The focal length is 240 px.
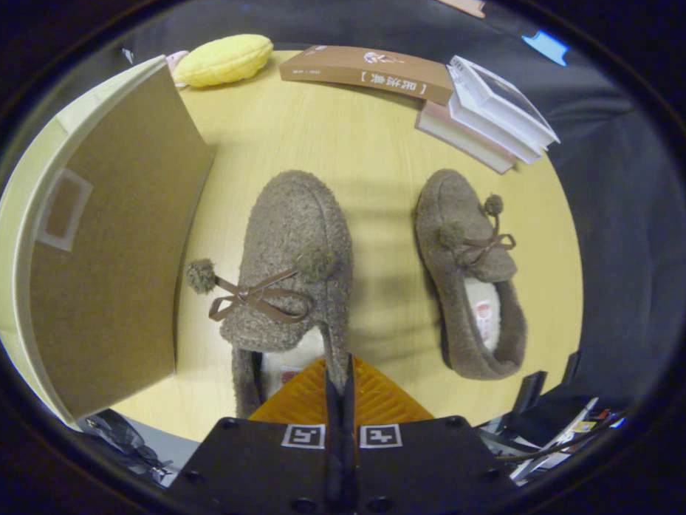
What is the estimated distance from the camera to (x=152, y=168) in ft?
0.42

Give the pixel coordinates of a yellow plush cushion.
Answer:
[224, 58]

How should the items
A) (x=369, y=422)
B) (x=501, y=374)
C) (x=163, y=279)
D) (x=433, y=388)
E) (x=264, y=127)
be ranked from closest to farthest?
1. (x=369, y=422)
2. (x=501, y=374)
3. (x=163, y=279)
4. (x=433, y=388)
5. (x=264, y=127)

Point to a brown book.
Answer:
(365,69)

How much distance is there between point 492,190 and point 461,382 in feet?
0.99

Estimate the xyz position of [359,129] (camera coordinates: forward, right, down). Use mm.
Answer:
(281, 22, -196)

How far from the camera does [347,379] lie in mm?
109

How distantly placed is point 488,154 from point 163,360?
0.50m

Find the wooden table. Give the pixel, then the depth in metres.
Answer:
(309, 140), 0.263 metres

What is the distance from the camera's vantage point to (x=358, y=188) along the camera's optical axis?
25.5 centimetres

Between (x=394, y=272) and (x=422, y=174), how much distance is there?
5.93 inches

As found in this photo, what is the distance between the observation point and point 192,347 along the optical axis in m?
0.19

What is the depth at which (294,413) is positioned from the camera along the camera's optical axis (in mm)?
76

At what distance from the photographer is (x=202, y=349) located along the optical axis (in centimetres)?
18.9

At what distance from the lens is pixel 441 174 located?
0.21 meters

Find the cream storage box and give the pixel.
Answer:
(24, 213)

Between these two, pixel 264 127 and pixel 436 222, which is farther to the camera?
pixel 264 127

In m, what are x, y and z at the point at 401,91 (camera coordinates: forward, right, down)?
(0.272, 0.086, -0.286)

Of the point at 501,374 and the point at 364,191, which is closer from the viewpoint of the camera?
the point at 501,374

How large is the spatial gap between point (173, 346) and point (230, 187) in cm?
19.9

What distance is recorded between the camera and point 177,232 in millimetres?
190
